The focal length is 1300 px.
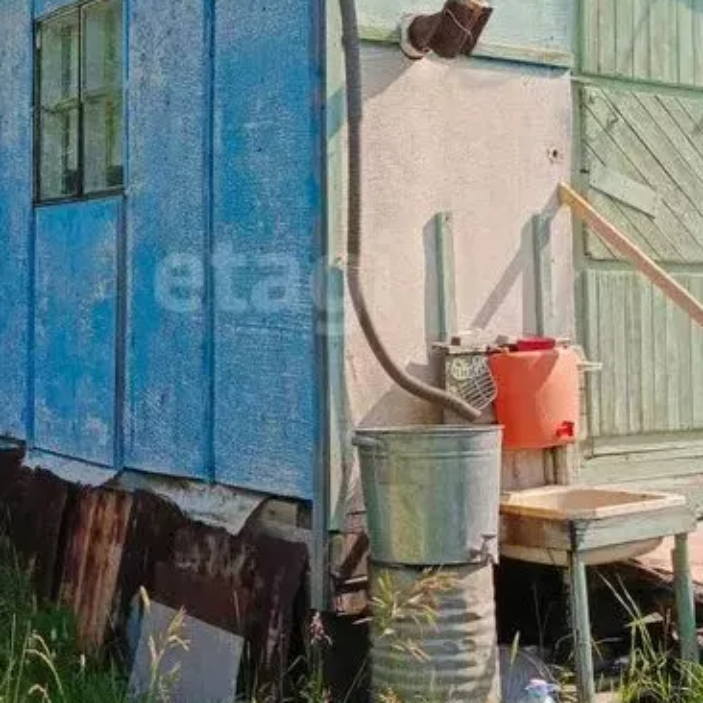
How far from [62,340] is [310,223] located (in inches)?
84.5

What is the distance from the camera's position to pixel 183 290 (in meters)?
5.64

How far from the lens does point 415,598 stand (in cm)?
420

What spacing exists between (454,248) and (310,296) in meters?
0.67

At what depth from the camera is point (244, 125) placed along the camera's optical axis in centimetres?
522

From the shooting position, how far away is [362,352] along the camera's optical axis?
4928 millimetres

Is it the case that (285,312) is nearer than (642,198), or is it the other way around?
(285,312)

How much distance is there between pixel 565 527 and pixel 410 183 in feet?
4.71

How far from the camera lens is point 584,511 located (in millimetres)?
4548

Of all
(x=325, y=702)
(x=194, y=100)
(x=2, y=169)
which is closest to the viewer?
(x=325, y=702)

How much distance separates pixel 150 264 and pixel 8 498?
1.86m

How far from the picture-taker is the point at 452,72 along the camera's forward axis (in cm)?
519

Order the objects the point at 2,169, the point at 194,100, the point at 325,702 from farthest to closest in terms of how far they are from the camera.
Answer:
the point at 2,169, the point at 194,100, the point at 325,702

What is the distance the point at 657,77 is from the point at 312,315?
2.28 metres

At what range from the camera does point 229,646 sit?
5.14 meters

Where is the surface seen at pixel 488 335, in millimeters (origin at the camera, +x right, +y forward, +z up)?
(555, 5327, 69)

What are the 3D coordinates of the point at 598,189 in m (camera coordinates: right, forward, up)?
(1.10, 5.85, 0.73)

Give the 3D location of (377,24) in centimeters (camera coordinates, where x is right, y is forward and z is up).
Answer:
(10, 493, 125)

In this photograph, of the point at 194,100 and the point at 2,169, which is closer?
the point at 194,100

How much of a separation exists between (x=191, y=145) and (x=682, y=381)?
257 cm

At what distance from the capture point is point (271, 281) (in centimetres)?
510

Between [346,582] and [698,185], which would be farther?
[698,185]

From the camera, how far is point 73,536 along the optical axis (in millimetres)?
6347
